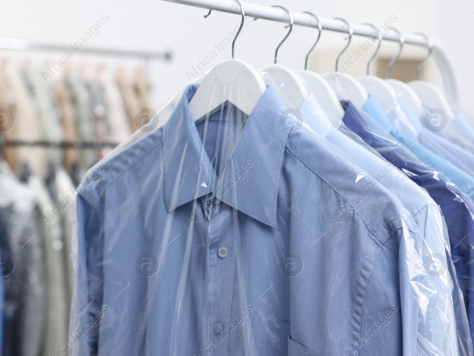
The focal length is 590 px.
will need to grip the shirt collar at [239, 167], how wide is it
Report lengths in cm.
The breadth of the shirt collar at [239, 167] is about 17.2cm.

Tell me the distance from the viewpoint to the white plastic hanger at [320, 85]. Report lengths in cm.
The white plastic hanger at [320, 85] lies at roughly 97.2cm from the camera.

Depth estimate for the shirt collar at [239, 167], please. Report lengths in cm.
Looking through the camera, the shirt collar at [239, 167] is about 85.7cm away.

